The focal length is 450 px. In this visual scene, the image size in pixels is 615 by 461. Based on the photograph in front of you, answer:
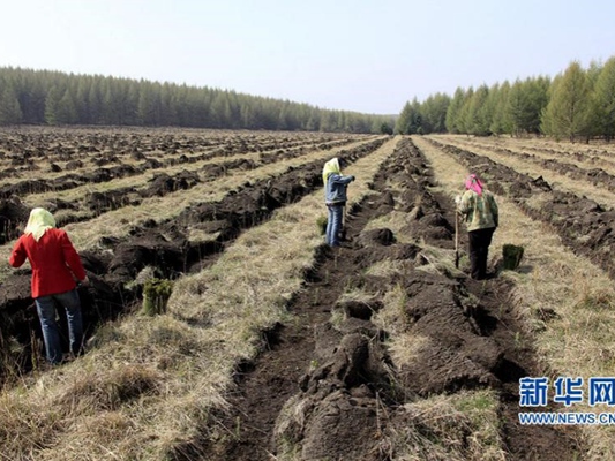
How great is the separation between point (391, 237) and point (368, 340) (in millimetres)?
5399

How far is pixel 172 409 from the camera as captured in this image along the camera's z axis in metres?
4.34

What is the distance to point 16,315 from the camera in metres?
5.83

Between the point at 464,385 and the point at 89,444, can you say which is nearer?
the point at 89,444

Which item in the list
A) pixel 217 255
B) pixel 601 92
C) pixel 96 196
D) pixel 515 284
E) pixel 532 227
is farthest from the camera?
pixel 601 92

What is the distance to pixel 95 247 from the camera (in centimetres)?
964

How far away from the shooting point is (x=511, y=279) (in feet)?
26.3

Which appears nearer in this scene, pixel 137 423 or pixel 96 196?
pixel 137 423

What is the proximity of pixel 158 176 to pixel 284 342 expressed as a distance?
14.7m

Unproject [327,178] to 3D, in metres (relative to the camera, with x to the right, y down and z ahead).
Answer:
(0.42, -1.14, 9.87)

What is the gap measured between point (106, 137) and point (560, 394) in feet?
198

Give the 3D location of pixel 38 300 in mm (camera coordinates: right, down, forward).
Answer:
(-3151, 818, 5237)

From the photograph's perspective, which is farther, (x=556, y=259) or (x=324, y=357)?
(x=556, y=259)

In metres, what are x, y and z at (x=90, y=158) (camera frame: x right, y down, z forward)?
(-13.79, -4.58, 28.47)

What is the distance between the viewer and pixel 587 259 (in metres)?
9.21

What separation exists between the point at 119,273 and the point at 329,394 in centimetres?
506

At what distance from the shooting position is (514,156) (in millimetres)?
35010

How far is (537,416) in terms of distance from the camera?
4484 millimetres

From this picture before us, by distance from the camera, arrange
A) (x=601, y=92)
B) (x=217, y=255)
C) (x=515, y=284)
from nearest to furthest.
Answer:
(x=515, y=284) → (x=217, y=255) → (x=601, y=92)

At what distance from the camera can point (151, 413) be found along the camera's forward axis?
4301 millimetres

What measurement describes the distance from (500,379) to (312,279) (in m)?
3.99

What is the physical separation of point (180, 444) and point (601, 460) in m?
3.54

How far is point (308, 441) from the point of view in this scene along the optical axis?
12.7 feet
